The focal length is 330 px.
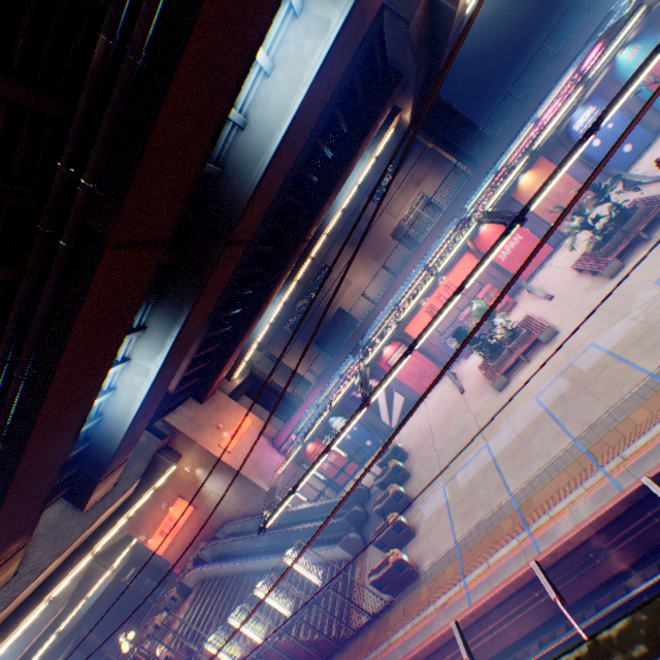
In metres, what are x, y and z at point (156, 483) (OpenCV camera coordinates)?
(-11.70, 10.31, 22.22)

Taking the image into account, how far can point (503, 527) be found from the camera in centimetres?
1152

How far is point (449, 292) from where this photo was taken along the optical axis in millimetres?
22422

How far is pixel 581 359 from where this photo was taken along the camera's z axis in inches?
520

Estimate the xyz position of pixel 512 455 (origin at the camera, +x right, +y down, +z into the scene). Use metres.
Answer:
(7.33, 5.05, 13.29)

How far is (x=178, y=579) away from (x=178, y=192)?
29071 millimetres

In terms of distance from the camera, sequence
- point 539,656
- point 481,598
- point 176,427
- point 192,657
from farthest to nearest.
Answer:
point 176,427, point 192,657, point 481,598, point 539,656

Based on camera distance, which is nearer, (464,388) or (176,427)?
(464,388)

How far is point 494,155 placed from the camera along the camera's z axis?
20.2 meters

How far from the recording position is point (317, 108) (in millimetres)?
11836

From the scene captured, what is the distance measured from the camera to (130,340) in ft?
44.6

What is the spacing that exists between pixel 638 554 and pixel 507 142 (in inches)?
814

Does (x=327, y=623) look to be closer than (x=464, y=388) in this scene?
Yes

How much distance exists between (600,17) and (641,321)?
17838mm

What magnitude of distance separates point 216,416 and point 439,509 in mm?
19155

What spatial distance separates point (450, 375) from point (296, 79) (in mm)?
18009

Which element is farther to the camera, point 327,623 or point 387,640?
point 327,623

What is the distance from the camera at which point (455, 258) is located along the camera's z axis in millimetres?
22078

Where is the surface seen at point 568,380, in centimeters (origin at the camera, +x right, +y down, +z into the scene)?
(949, 199, 1312)

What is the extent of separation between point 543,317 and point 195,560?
28350 millimetres

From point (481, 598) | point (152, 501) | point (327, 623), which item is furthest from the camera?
point (152, 501)

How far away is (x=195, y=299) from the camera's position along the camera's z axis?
13.0m

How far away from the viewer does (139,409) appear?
1507cm
